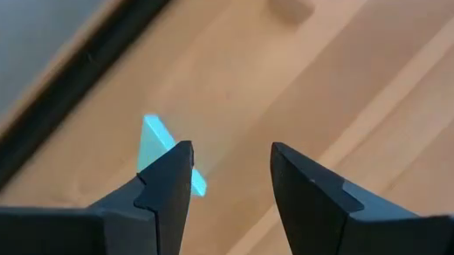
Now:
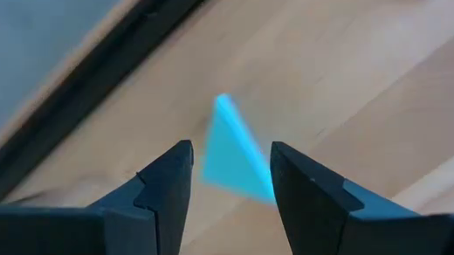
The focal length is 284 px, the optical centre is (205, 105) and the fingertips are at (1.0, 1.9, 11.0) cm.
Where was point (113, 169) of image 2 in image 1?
[68, 188]
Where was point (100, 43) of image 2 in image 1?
[53, 79]
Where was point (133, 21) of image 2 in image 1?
[78, 59]
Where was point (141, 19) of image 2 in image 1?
[84, 58]
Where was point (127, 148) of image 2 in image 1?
[79, 168]
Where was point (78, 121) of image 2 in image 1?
[35, 147]
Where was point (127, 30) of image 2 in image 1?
[75, 66]
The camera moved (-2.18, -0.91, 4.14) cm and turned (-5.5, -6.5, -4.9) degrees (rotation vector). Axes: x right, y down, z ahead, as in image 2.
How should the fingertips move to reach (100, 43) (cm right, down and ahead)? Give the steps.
In image 1: (53, 79)
Lens distortion: small
Corrected for the turn = (53, 79) rotated by (5.5, 6.5, 4.9) degrees = (94, 42)
Parallax in x = 94 - 100 = -6 px, too small to triangulate
Depth ≈ 14.6 cm
Right of the camera = (x - centre x) · depth / focal length = (100 - 205) · 14.6 / 284 = -5.4 cm
Down from the camera = (y - centre y) · depth / focal length = (43 - 105) · 14.6 / 284 = -3.2 cm
Offset = (right, down, depth) - fingertips = (-5.4, -3.2, 14.6) - (1.0, 1.9, 11.0) = (-6.4, -5.1, 3.6) cm
Between the fingers? no
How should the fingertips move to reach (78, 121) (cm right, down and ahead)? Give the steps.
In image 1: (35, 147)
Lens distortion: small
Corrected for the turn = (35, 147) rotated by (5.5, 6.5, 4.9) degrees = (76, 105)
Parallax in y = 105 - 121 = -16 px
Pixels from centre = 105 - 105 = 0 px
Depth = (focal length · move down - pixels from centre · move ahead) / parallax = (284 · (-0.91) - 0 · 4.14) / (-16) = (-258.44 - 0) / (-16) = -258.44 / (-16) = 16.2 cm
Right of the camera = (x - centre x) · depth / focal length = (78 - 205) · 16.2 / 284 = -7.2 cm
Down from the camera = (y - centre y) · depth / focal length = (121 - 105) · 16.2 / 284 = 0.9 cm
Offset = (right, down, depth) - fingertips = (-7.2, 0.9, 16.2) - (1.0, 1.9, 11.0) = (-8.2, -1.0, 5.2) cm
Between the fingers? no
